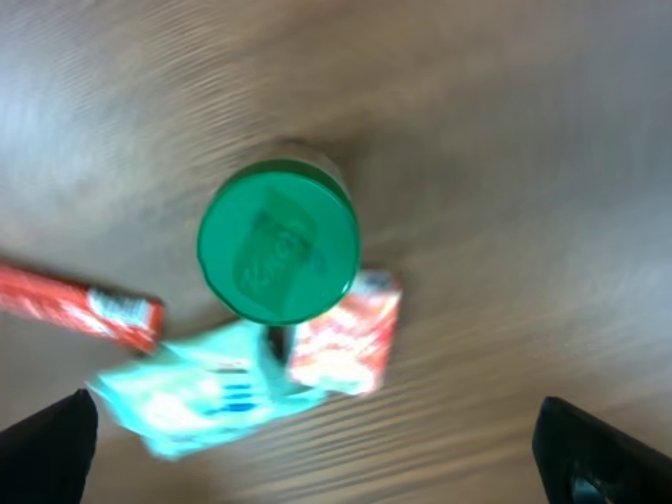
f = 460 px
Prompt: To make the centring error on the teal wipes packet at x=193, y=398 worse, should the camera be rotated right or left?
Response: right

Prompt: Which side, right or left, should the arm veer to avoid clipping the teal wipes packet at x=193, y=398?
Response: right

